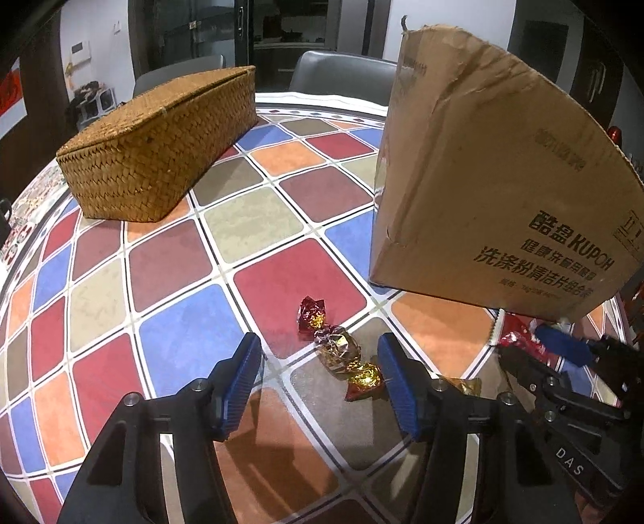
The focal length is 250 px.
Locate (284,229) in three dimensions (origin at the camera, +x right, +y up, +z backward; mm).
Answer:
(-26, 34, -185)

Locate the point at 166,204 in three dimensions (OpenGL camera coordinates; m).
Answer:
(-0.137, 0.062, -0.185)

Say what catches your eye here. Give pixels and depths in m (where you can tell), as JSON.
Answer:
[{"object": "foil-wrapped candy", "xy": [336, 349], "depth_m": 0.117}, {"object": "patterned tablecloth", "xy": [181, 327], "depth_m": 0.134}, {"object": "gold wrapper", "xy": [463, 385]}, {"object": "lidded woven basket", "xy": [161, 149], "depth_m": 0.154}]

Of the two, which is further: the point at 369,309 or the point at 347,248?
the point at 347,248

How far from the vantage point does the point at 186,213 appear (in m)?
0.193

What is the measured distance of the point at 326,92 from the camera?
17.49 inches

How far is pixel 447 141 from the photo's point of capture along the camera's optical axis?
7.1 cm

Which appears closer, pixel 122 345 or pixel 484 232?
pixel 484 232

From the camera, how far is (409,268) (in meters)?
0.136

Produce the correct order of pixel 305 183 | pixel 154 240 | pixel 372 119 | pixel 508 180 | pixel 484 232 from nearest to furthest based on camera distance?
1. pixel 508 180
2. pixel 484 232
3. pixel 154 240
4. pixel 305 183
5. pixel 372 119

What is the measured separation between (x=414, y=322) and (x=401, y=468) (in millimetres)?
90

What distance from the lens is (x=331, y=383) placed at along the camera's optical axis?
0.406ft

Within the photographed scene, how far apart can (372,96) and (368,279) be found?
48.9 centimetres

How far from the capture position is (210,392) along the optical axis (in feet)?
0.238

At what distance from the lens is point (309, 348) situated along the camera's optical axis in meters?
0.134

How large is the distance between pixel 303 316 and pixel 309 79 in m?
0.547

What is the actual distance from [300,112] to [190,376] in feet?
1.336

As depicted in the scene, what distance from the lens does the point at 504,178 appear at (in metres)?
0.074
